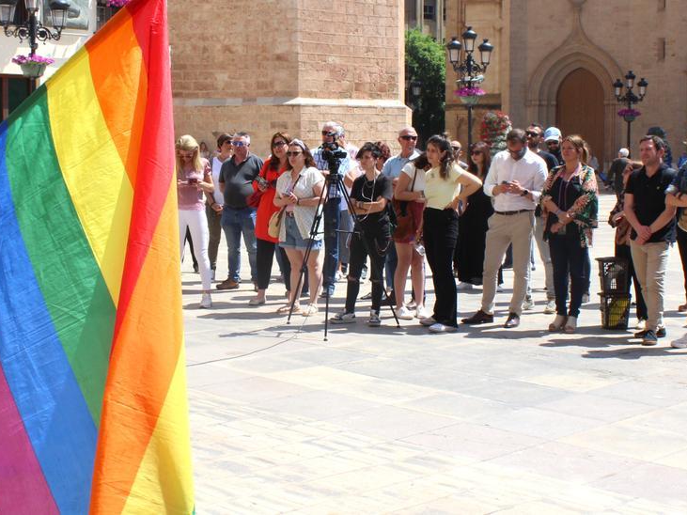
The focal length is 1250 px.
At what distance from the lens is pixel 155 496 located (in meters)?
3.37

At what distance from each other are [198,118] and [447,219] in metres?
15.3

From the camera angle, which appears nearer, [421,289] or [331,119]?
[421,289]

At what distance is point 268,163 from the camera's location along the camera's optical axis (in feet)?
38.0

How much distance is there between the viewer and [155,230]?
3450 mm

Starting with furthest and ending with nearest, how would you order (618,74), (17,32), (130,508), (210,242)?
1. (618,74)
2. (17,32)
3. (210,242)
4. (130,508)

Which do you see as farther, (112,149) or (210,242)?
(210,242)

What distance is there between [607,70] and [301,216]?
31160 mm

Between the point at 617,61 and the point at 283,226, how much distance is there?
3089 cm

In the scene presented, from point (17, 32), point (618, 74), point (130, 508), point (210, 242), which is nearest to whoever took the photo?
point (130, 508)

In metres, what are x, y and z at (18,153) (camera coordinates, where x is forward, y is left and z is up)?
(3.56, 0.94, 0.30)

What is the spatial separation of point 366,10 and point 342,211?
13.4 metres

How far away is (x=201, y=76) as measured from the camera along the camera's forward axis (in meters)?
24.6

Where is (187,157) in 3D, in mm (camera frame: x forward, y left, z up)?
(12074, 1520, 976)

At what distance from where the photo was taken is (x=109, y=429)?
336 centimetres

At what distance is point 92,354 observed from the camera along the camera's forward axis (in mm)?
3473

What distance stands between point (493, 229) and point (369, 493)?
17.1 feet

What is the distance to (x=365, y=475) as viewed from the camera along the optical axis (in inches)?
226

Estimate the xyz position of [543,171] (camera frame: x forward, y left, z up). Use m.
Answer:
(10.31, -1.64, 0.70)

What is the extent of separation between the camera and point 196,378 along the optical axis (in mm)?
7967

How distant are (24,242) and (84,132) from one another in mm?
360

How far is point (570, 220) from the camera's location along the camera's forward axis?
9907 millimetres

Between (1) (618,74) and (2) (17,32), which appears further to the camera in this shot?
(1) (618,74)
